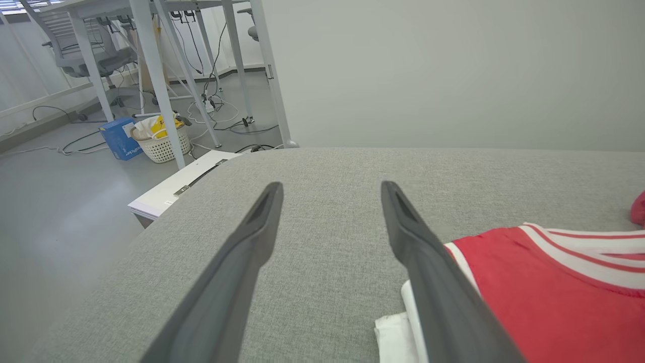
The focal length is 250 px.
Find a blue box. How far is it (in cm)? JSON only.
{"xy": [115, 130], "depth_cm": 127.4}
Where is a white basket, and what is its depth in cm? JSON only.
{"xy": [155, 146], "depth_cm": 121.6}
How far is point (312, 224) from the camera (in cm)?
26.0
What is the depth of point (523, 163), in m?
0.31
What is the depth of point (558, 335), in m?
0.14
